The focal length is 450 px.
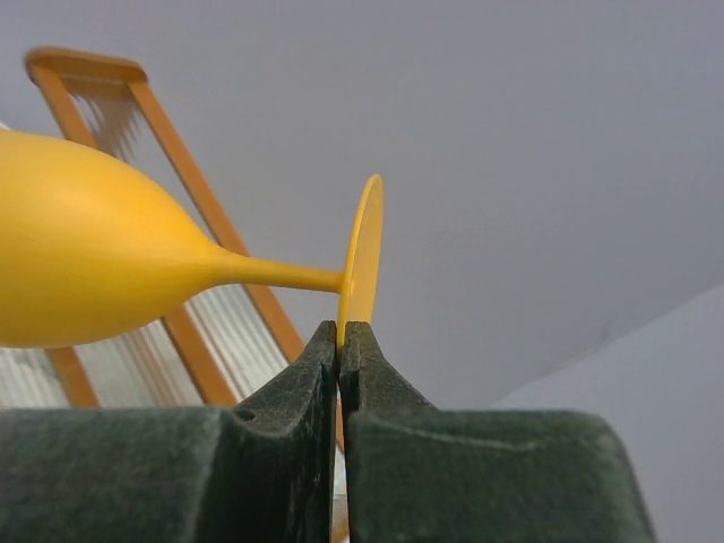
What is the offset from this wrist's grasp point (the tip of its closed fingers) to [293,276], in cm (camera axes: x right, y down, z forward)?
(-1.8, -1.7, 0.7)

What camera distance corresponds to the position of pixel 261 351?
1.262 feet

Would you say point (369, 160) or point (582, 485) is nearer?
point (582, 485)

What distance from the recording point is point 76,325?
14.4 cm

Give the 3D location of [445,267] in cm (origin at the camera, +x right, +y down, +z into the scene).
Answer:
(11.1, -0.8, 60.9)

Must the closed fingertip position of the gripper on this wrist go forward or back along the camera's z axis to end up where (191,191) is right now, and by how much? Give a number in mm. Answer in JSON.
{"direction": "forward", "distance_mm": 281}

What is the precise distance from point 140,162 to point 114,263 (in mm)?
345

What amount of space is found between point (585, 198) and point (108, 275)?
0.508 m

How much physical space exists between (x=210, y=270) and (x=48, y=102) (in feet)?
1.188

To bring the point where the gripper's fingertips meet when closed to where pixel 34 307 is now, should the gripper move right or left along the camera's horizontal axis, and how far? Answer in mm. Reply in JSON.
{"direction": "left", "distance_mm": 94}

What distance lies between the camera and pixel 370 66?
49.1 centimetres

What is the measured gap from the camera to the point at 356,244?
0.469ft

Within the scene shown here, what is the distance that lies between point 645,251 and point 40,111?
0.852 m

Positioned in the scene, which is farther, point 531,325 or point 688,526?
point 531,325

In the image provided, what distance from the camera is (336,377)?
4.13 inches

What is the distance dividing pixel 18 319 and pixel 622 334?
64.2 cm

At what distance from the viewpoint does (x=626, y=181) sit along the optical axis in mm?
489

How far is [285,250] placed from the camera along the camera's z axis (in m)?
0.669

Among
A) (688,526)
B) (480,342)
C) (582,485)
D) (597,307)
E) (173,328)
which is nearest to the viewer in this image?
(582,485)

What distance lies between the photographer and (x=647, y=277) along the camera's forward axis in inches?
21.22

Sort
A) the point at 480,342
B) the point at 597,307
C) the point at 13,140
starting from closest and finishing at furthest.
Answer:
the point at 13,140 < the point at 597,307 < the point at 480,342

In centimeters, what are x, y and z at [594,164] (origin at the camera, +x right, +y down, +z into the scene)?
(25.4, -12.0, 48.8)

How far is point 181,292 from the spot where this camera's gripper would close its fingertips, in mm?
58

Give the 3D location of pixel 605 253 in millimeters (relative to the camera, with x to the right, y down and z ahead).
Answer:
(293, -24, 537)

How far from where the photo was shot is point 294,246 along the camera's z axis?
0.660m

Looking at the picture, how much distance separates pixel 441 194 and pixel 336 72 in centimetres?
18.8

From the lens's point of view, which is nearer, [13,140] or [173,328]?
[13,140]
